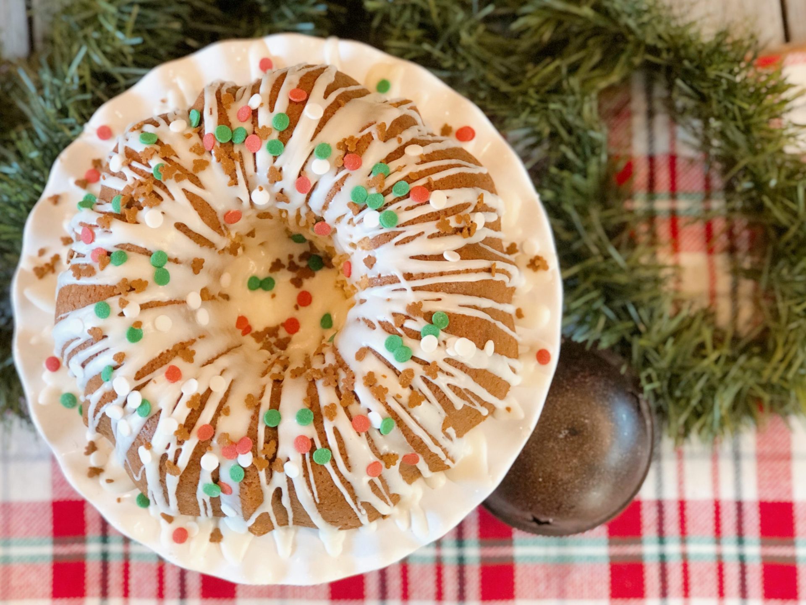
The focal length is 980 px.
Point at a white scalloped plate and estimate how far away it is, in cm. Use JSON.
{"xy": [483, 437], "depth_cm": 52.7}
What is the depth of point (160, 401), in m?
0.48
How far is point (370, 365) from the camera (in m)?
0.48
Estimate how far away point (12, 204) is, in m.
0.59
